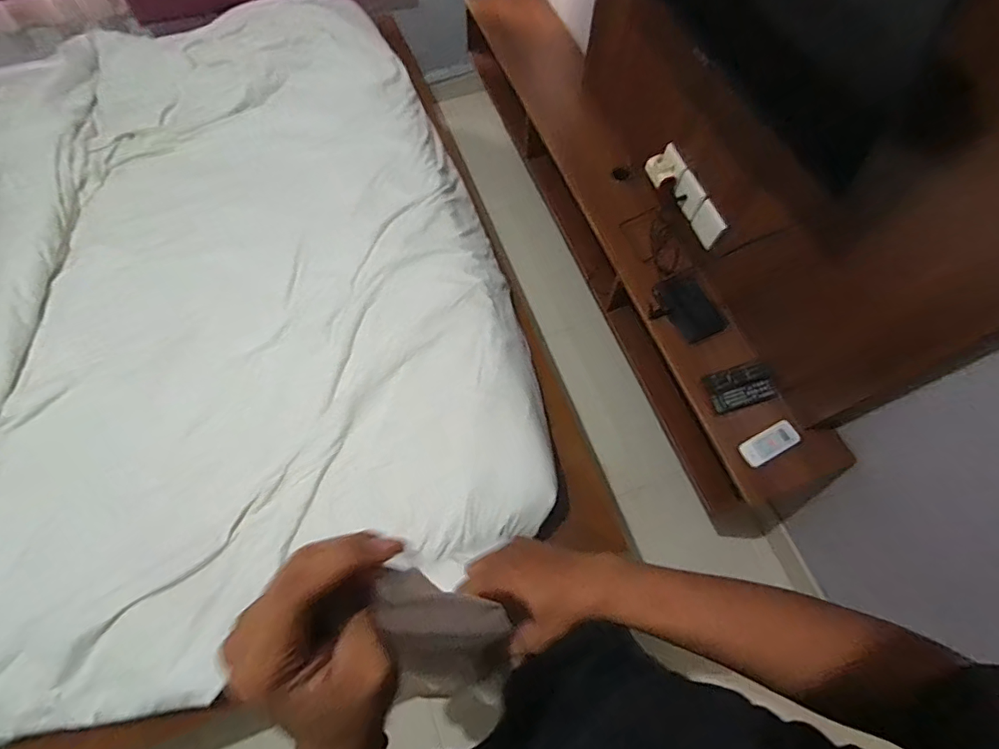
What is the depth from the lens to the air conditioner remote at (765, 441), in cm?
111.1
